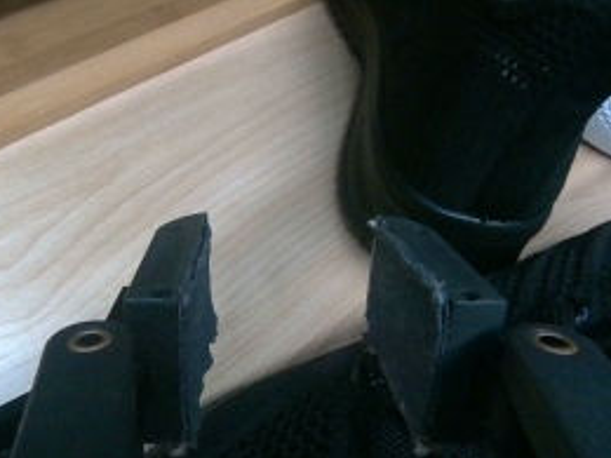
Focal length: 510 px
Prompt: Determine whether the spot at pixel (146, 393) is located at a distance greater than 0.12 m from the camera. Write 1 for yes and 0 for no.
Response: 0

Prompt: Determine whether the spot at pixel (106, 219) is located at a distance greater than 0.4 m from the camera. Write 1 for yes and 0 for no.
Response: 0

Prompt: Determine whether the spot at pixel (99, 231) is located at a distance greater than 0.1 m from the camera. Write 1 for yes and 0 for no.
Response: 1

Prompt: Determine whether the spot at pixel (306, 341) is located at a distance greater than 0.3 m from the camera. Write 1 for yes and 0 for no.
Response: 0

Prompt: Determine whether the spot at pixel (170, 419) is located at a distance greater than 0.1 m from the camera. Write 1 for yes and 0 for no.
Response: 0

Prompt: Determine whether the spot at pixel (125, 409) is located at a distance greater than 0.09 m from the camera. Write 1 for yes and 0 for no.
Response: 0

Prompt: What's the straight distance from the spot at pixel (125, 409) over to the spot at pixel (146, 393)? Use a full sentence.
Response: From the spot at pixel (125, 409) to the spot at pixel (146, 393) it is 0.018 m.

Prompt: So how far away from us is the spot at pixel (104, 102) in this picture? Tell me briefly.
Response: The spot at pixel (104, 102) sits 0.251 m from the camera.

